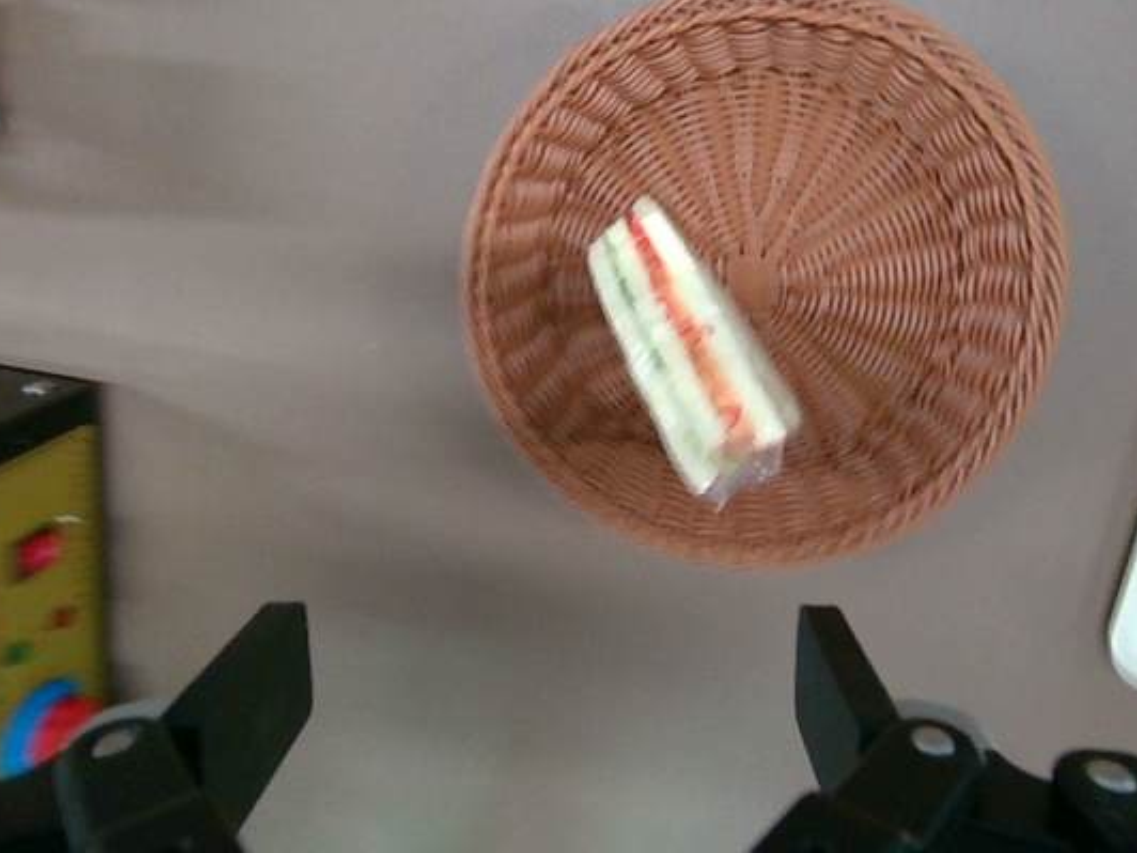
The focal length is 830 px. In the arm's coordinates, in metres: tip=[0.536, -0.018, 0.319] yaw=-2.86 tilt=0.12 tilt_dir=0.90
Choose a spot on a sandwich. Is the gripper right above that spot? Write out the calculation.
Sandwich: at (691, 351)
Spot straight below the gripper: (639, 349)
Error right in the picture ≈ 0.024 m
Error up in the picture ≈ 0.001 m
Picture right, in the arm's axes = (cos(yaw), sin(yaw)) = (cos(-2.86), sin(-2.86)) = (-0.961, -0.278)
Picture up, in the arm's axes = (-sin(yaw), cos(yaw)) = (0.278, -0.961)
Move = error right · picture right + error up · picture up = 0.024 · (-0.961, -0.278) + 0.001 · (0.278, -0.961) = (-0.023, -0.008) m
New position = tip + move = (0.536, -0.018) + (-0.023, -0.008) = (0.513, -0.026) m
Length of the move = √((-0.023)² + (-0.008)²) = 0.024 m
Lined up (within 0.02 m)? 0.024 ≥ 0.02, so no
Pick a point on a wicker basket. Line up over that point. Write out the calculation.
Wicker basket: at (935, 172)
Spot straight below the gripper: (639, 349)
Error right in the picture ≈ 0.147 m
Error up in the picture ≈ 0.078 m
Picture right, in the arm's axes = (cos(yaw), sin(yaw)) = (cos(-2.86), sin(-2.86)) = (-0.961, -0.278)
Picture up, in the arm's axes = (-sin(yaw), cos(yaw)) = (0.278, -0.961)
Move = error right · picture right + error up · picture up = 0.147 · (-0.961, -0.278) + 0.078 · (0.278, -0.961) = (-0.120, -0.116) m
New position = tip + move = (0.536, -0.018) + (-0.120, -0.116) = (0.416, -0.134) m
Length of the move = √((-0.120)² + (-0.116)²) = 0.167 m
Lined up before moving (within 0.02 m)? 0.167 ≥ 0.02, so no
